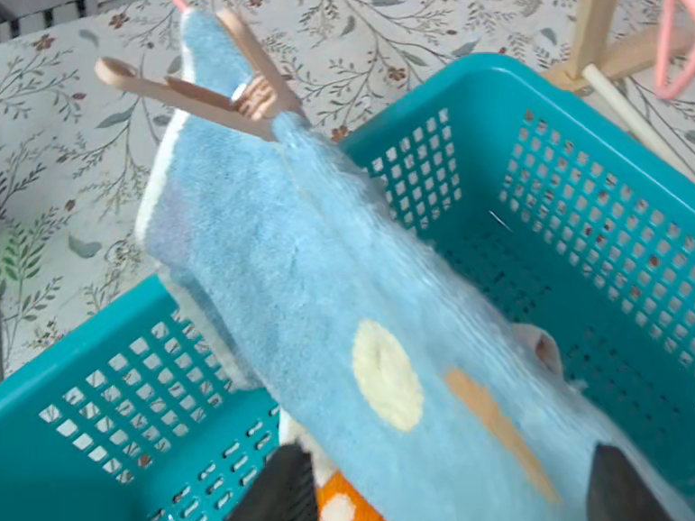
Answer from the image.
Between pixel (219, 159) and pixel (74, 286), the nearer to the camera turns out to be pixel (219, 159).
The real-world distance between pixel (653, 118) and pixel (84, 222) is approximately 44.1 cm.
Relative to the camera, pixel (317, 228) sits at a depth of 22.8 cm.
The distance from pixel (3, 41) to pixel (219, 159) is 46.9 cm.
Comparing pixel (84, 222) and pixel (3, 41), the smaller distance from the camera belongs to pixel (84, 222).
